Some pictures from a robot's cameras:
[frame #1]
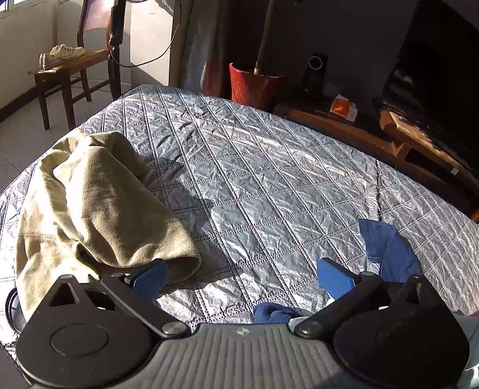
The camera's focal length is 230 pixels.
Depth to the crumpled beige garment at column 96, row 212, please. 8.6 inches
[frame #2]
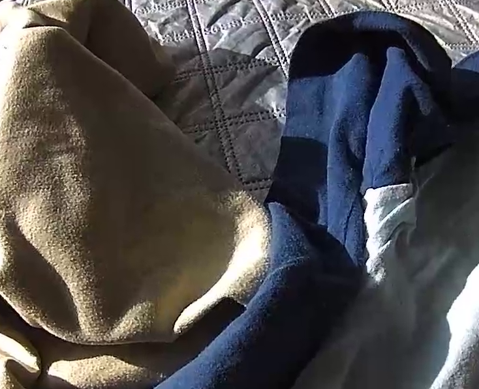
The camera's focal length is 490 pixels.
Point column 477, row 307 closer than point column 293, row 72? Yes
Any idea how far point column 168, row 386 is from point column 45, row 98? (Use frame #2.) 5.6 inches
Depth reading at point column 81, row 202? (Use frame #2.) 7.6 inches
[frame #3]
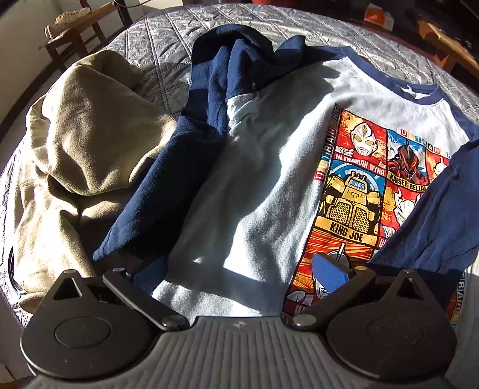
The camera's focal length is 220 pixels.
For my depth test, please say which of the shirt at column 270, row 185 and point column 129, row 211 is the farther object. The shirt at column 270, row 185
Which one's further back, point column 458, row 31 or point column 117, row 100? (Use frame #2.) Point column 458, row 31
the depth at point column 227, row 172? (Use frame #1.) 14.9 inches
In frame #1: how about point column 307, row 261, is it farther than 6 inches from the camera Yes
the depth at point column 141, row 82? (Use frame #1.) 41.6 inches
